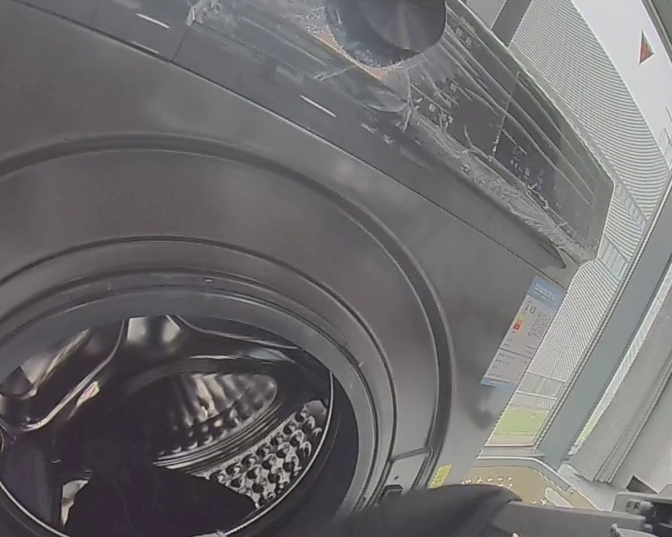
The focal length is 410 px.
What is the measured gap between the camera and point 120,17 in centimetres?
15.9

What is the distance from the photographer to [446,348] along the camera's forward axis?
312mm

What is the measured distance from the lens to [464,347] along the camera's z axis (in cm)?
31.9

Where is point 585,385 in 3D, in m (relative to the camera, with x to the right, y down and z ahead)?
(1.177, 0.534, 1.651)

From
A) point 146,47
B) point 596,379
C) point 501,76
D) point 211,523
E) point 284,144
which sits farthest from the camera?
point 596,379

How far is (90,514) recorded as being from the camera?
34.6 cm

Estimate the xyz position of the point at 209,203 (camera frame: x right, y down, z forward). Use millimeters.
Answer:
(-65, -34, 210)

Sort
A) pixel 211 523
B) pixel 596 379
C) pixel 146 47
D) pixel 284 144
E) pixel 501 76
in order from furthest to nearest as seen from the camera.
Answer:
pixel 596 379 > pixel 211 523 > pixel 501 76 > pixel 284 144 > pixel 146 47

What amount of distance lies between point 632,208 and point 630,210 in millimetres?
10

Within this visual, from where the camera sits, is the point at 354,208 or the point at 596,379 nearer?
the point at 354,208

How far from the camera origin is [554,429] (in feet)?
5.655

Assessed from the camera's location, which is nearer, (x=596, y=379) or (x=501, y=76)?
(x=501, y=76)

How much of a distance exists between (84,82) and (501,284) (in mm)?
301

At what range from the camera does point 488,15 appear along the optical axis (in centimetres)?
83.9

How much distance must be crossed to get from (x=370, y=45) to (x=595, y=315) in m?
1.863

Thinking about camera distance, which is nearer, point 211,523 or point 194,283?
point 194,283

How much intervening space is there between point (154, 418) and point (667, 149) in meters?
2.178

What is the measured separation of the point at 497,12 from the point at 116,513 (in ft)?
3.657

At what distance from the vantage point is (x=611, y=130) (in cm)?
128.4

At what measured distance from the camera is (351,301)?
0.266 metres

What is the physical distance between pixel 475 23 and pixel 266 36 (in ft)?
0.462

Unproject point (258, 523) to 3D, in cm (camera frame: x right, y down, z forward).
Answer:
(-8.9, 26.0, 37.6)

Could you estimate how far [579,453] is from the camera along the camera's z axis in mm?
1654
